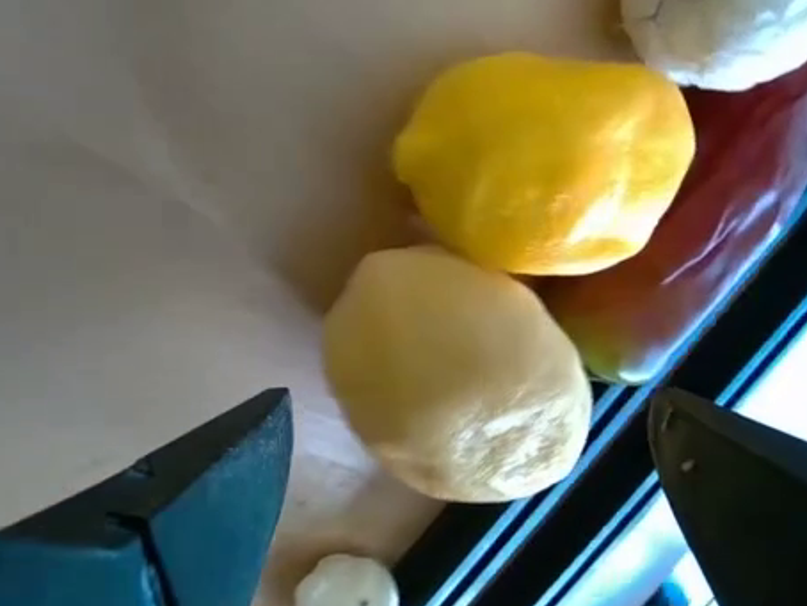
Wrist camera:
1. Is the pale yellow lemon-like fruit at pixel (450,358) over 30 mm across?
Yes.
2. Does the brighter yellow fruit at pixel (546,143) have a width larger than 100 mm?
No.
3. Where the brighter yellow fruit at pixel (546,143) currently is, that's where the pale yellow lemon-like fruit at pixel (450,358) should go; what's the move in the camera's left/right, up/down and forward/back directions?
Right by 18 mm, up by 42 mm, back by 6 mm.
